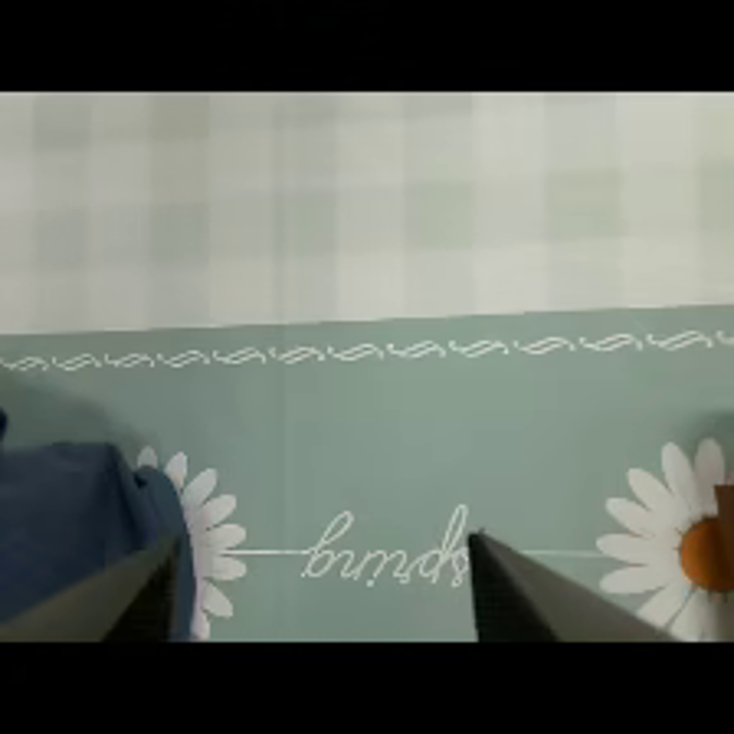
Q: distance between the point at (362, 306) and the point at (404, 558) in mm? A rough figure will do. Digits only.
150
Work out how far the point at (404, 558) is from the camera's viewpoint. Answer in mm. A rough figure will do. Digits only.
427
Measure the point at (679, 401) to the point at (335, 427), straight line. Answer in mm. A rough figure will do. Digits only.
190
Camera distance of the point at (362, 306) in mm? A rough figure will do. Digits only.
450
